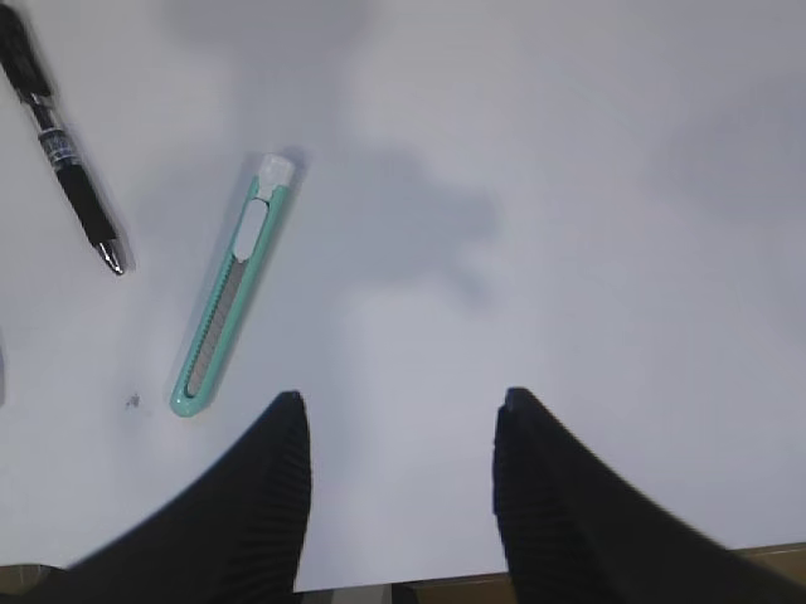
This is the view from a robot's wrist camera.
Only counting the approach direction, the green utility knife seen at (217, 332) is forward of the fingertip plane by 15.5 cm.
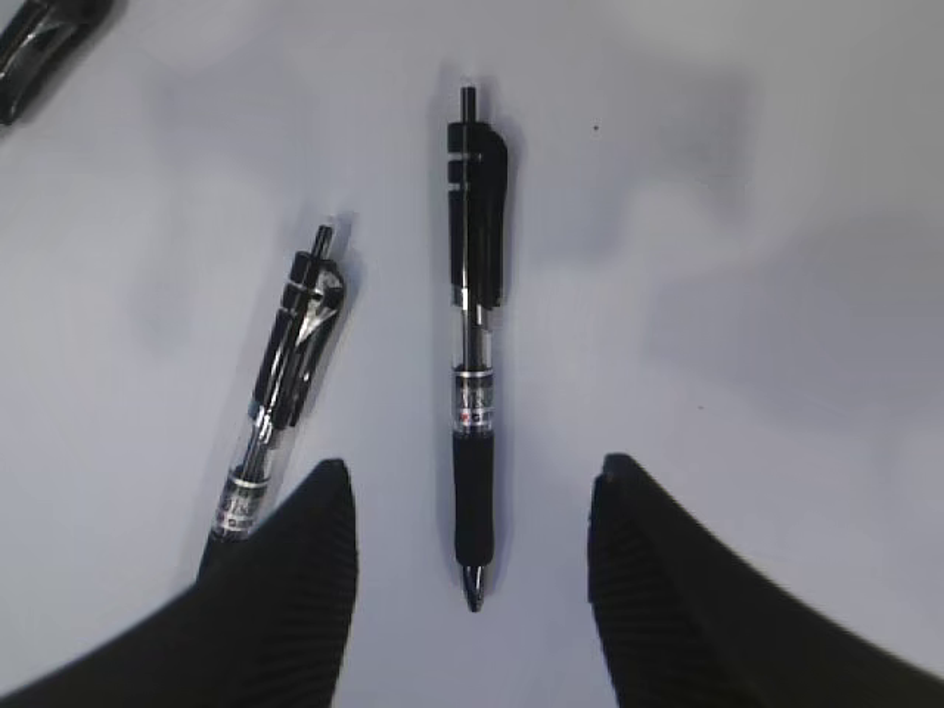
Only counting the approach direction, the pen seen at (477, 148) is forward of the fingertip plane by 9.1 cm.
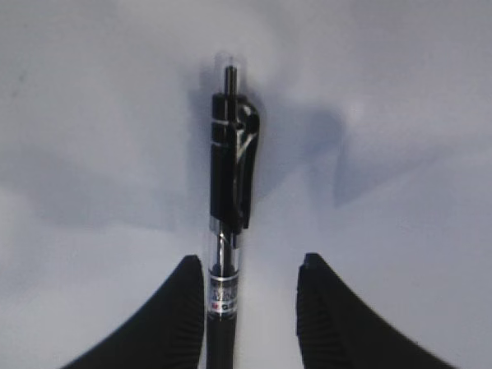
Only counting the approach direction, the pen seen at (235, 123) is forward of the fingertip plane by 3.1 cm.
